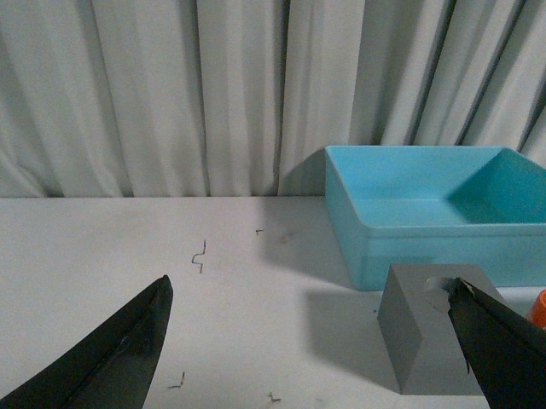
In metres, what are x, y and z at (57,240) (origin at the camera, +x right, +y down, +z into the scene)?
(-0.323, 0.047, 0.506)

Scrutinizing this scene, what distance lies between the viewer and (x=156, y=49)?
0.47 m

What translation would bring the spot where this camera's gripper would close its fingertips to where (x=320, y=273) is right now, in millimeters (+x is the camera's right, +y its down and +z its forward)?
(54, 63, 349)

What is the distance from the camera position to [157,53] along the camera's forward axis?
47.3cm

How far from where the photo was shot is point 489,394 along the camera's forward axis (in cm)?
8.4

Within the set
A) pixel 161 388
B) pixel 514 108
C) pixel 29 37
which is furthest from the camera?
pixel 514 108

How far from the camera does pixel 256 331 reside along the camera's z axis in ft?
1.22

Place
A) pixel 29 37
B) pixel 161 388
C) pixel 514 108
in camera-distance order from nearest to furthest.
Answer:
pixel 161 388, pixel 29 37, pixel 514 108

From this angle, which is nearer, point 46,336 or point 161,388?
point 161,388

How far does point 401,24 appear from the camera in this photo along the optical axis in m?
0.48

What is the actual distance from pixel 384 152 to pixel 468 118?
0.16m

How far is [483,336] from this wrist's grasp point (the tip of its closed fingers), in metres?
0.05

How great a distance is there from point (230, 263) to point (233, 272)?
0.67 inches

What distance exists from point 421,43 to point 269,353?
467mm

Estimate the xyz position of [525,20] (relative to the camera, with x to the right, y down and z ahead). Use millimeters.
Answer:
(355, -266, 476)

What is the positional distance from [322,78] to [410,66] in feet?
0.45

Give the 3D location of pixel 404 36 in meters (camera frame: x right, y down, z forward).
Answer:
(0.191, -0.252, 0.489)

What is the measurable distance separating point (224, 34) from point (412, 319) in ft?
1.36

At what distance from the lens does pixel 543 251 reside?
0.39 meters

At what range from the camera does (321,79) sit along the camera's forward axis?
0.49 metres

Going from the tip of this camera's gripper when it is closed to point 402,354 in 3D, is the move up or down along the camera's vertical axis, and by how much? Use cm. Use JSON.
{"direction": "down", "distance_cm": 11.2}

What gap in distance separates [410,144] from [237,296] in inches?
15.65

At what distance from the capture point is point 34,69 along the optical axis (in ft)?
1.57

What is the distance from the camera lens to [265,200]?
611mm

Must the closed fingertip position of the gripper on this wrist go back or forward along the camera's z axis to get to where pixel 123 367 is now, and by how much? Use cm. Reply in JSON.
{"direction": "back", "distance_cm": 2.8}

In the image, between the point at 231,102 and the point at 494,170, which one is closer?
the point at 231,102
